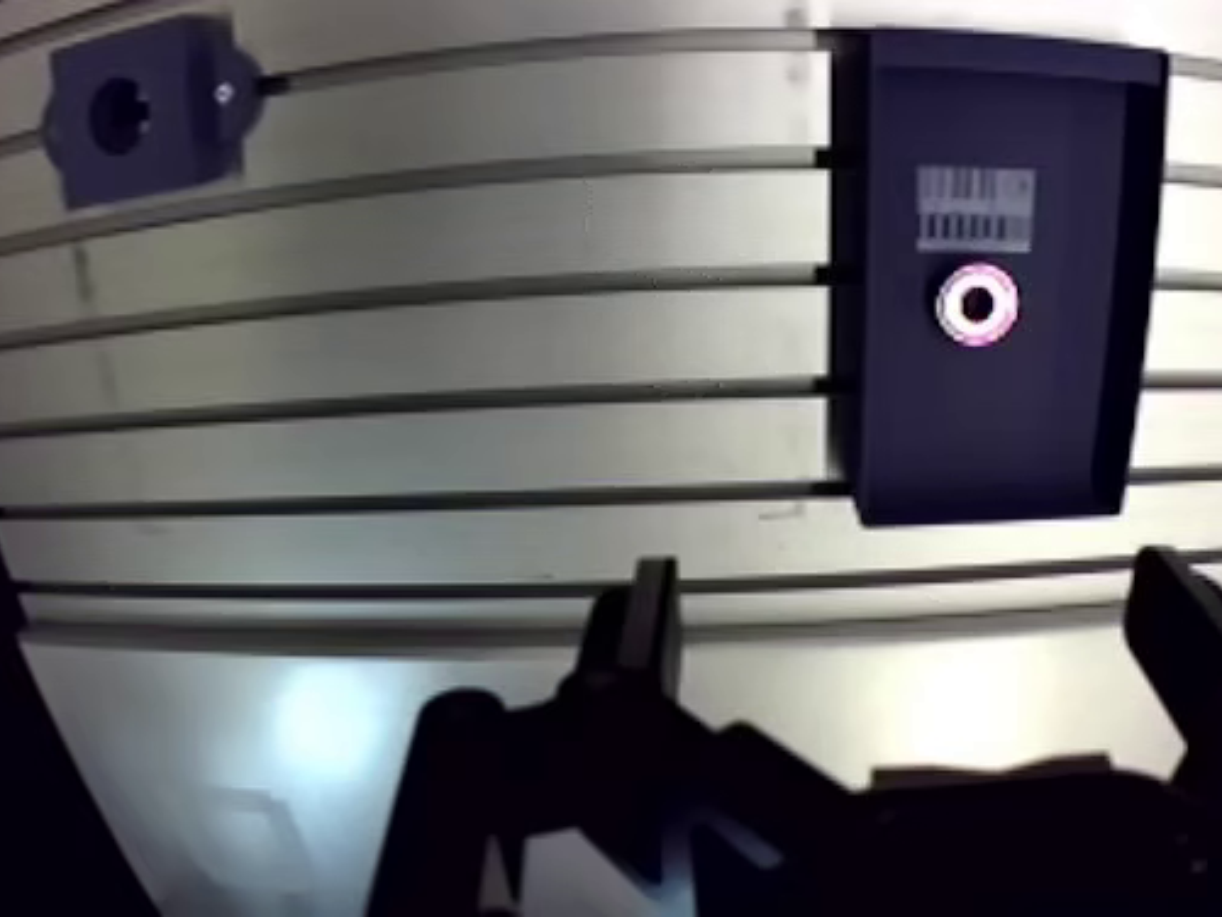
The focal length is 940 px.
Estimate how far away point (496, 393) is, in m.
0.410
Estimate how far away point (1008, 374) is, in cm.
40.4
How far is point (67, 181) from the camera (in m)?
0.323
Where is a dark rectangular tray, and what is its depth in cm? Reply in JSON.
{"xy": [898, 440], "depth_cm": 41.4}
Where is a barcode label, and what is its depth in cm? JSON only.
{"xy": [976, 203], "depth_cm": 37.1}
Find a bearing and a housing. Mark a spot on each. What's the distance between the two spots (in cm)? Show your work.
Bearing: at (981, 306), depth ≈ 38.7 cm
Housing: at (140, 110), depth ≈ 33.2 cm
Offset in the image plane ≈ 38.1 cm
Depth offset = 38.7 − 33.2 = 5.5 cm
Straight-line distance = √(offset in the image plane² + depth offset²) = √(38.1² + 5.5²) = 38.5 cm
